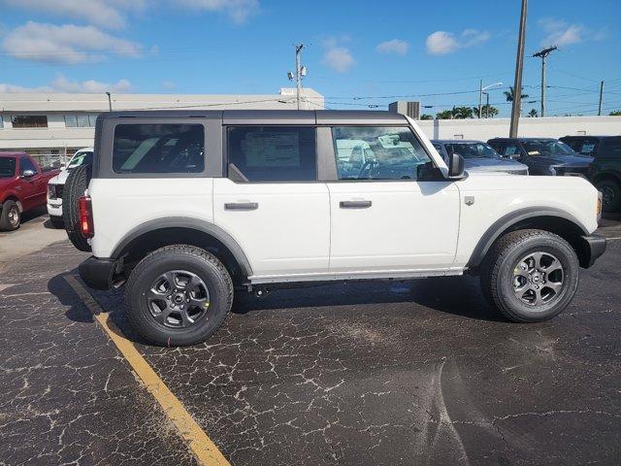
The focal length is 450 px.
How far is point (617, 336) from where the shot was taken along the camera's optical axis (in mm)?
3922

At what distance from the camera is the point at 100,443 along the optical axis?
8.60 feet

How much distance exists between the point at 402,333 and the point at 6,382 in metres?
3.20

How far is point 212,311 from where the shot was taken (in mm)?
3799

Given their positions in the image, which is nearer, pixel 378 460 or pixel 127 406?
pixel 378 460

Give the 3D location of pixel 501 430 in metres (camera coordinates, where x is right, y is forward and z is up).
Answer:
(1.15, 2.67, -1.19)

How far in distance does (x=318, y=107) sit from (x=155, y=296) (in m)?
46.4

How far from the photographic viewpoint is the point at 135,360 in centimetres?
362

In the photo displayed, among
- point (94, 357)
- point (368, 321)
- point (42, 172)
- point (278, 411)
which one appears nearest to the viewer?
point (278, 411)

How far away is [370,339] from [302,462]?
1653 mm

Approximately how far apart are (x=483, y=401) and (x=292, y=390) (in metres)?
1.30

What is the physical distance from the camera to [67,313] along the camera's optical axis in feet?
15.5

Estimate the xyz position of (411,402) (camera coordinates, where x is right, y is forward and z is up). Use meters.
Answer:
(0.68, 2.98, -1.13)

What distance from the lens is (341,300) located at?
4.98 metres

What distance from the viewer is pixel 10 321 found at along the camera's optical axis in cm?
451

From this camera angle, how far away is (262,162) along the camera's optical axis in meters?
3.88

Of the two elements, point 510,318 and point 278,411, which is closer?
point 278,411

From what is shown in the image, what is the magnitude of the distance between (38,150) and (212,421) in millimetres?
50302

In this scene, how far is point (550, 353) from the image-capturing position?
3.63 meters

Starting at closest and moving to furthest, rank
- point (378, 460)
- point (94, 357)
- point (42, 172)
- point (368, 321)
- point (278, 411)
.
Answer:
1. point (378, 460)
2. point (278, 411)
3. point (94, 357)
4. point (368, 321)
5. point (42, 172)

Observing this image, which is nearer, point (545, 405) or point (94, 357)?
point (545, 405)

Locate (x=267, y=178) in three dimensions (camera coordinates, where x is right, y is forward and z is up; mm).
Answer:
(-373, 3840, 473)

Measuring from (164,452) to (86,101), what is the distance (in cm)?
5041
